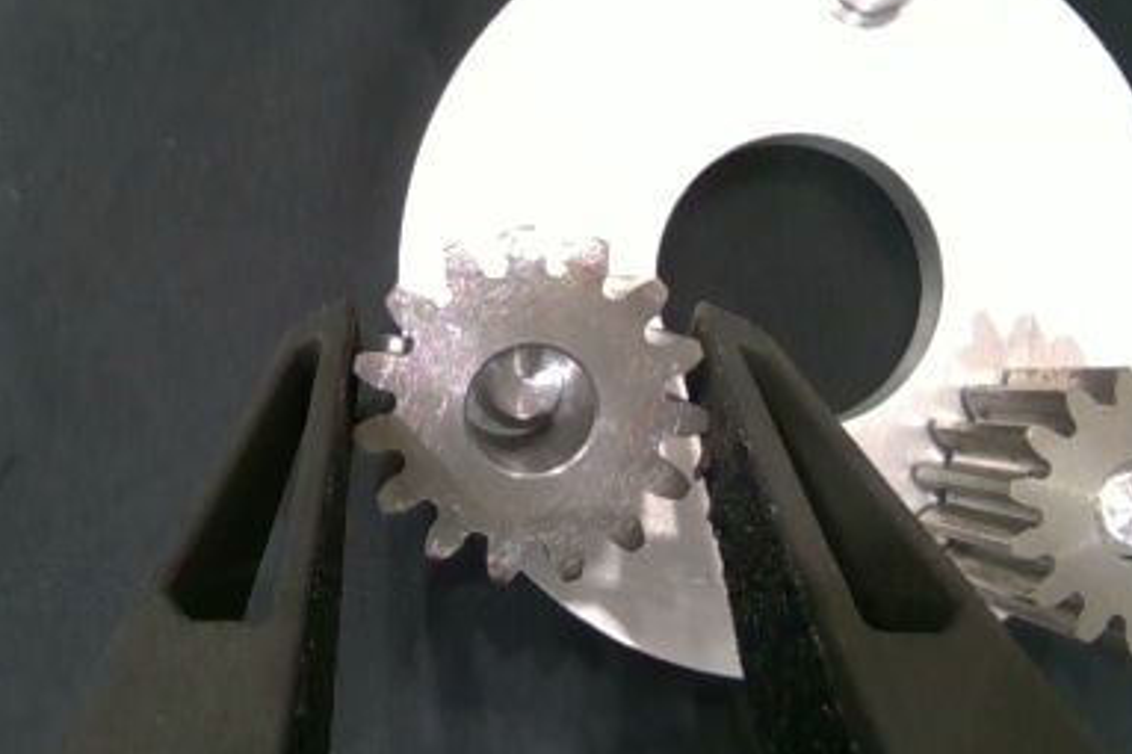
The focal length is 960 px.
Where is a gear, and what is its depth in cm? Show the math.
Location: (580, 350)
Opposite edges: (521, 231), (535, 542)
Apparent size = sqrt((535 - 521)^2 + (542 - 231)^2) = 311 px
True size: about 3.6 cm
Distance from the camera = focal length * true size / apparent size = 960 * 3.6 / 311 = 11.1 cm
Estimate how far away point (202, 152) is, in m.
0.171
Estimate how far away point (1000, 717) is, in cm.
7.1
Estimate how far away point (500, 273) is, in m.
0.110
